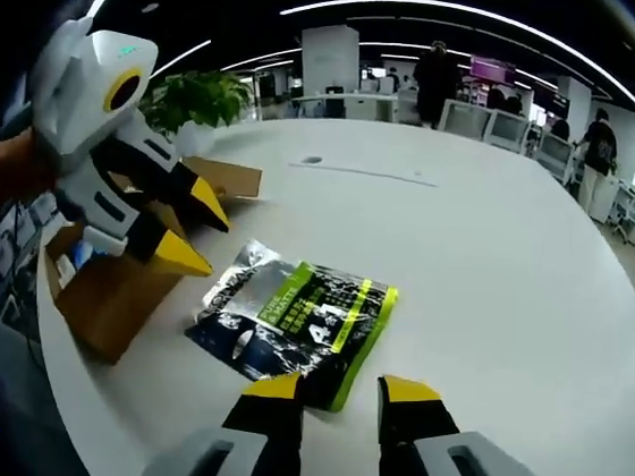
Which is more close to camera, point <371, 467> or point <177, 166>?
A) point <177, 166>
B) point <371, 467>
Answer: B
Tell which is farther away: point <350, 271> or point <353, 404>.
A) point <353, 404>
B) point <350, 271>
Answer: B
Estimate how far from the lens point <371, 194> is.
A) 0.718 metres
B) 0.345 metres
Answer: B
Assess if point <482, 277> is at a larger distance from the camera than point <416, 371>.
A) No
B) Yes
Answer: B
